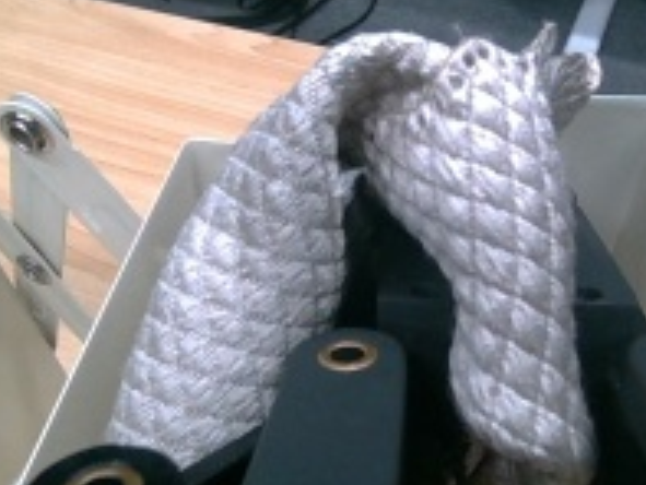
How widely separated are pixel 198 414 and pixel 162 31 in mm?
380

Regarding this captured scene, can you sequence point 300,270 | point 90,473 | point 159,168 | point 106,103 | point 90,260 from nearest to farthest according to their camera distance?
point 90,473 < point 300,270 < point 90,260 < point 159,168 < point 106,103

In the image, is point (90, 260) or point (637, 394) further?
point (90, 260)

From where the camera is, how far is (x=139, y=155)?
358 millimetres

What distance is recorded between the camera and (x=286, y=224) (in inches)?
3.34

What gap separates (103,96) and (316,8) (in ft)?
4.307

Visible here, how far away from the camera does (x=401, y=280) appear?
0.083 m

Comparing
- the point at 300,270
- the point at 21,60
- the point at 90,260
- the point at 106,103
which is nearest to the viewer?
the point at 300,270

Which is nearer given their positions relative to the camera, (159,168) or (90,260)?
(90,260)

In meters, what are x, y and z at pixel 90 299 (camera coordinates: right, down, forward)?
(-0.092, 0.023, 0.302)

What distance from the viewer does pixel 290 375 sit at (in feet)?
0.236

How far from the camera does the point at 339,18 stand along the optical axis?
1.588m

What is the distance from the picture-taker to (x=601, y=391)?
0.256 ft

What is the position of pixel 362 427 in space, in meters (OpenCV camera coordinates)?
(0.004, 0.016, 0.064)

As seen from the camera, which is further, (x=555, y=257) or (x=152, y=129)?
(x=152, y=129)

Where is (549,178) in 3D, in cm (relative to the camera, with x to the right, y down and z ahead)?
(2.4, -0.7, 7.4)

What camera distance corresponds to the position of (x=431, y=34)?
1528mm

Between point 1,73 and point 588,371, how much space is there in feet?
1.324

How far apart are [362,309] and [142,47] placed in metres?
0.365

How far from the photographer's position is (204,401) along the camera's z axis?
87mm

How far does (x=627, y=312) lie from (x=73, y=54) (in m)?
0.398

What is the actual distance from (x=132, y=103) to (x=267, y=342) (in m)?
0.324

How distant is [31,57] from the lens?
41.9cm
